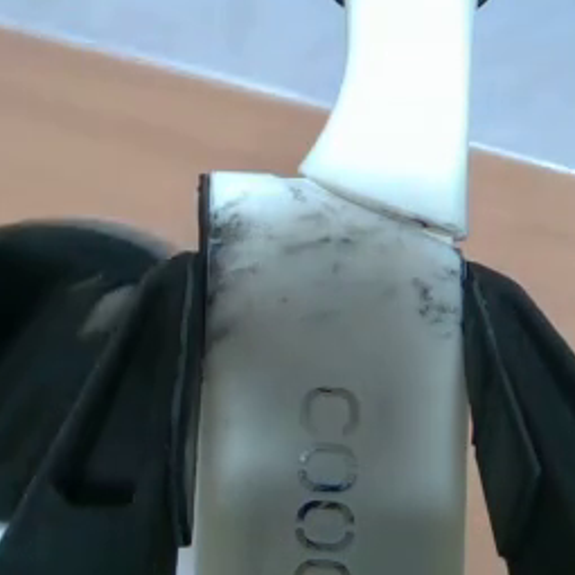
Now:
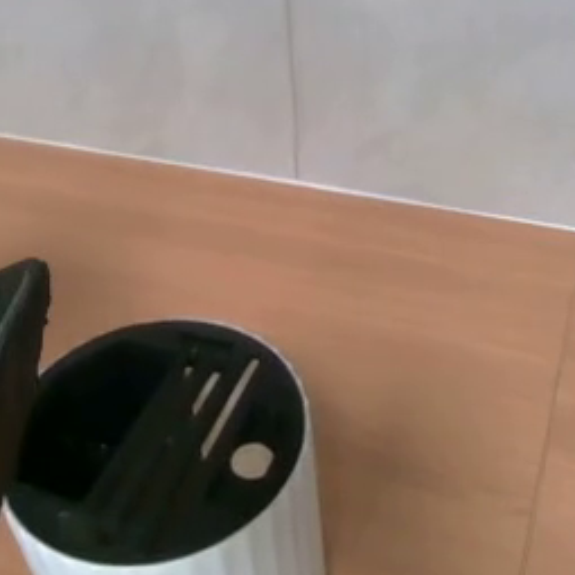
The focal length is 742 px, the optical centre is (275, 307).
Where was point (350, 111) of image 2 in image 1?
[300, 5]
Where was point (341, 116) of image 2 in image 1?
[289, 9]
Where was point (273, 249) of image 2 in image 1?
[203, 153]
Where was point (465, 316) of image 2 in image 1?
hidden
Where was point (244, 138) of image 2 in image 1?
[178, 26]
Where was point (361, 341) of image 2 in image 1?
hidden
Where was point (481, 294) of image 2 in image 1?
hidden
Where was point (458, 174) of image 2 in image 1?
hidden
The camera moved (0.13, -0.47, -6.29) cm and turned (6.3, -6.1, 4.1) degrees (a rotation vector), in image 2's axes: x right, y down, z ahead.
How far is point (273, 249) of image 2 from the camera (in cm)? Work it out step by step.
Same point in image 1: (203, 153)
Lens distortion: small
With the camera's turn undone = (203, 153) rotated by (-6.3, 6.1, -4.1) degrees = (275, 240)
Parallax in y = 240 - 249 = -9 px, too small to triangulate
Estimated depth ≈ 80.1 cm
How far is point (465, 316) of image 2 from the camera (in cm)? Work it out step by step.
Same point in image 1: hidden, so can't triangulate
Estimated depth ≈ 70.4 cm
